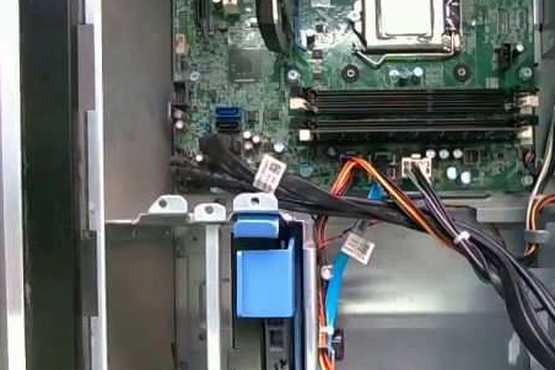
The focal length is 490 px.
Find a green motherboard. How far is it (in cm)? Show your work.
Location: (225, 66)
Edge pixels: (173, 63), (534, 63)
Span in the image = 534 - 173 = 361 px
Physical span ≈ 24.6 cm
Depth = focal length × physical span / span in the image = 490 × 24.6 / 361 = 33.4 cm
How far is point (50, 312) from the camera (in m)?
0.174
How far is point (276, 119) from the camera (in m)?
0.329
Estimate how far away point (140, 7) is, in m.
0.273
